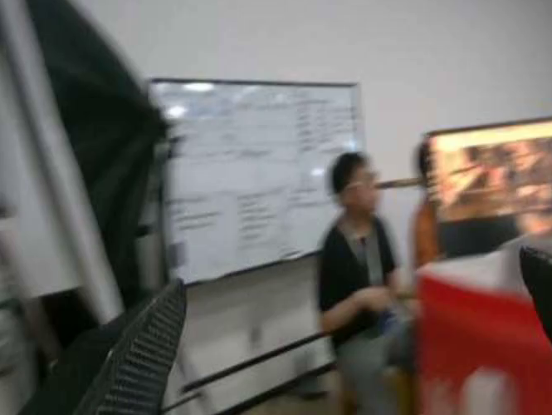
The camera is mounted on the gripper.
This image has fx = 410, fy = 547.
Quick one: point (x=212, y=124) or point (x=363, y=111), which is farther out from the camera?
Point (x=363, y=111) is more distant.

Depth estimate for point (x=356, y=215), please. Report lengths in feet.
It's about 6.0 feet away.

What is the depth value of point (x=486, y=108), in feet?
About 11.9 feet.

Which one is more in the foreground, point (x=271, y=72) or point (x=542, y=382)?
It's point (x=542, y=382).

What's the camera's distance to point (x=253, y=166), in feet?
Around 8.4 feet.

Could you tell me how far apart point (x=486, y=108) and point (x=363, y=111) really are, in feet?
Estimated: 4.8 feet.

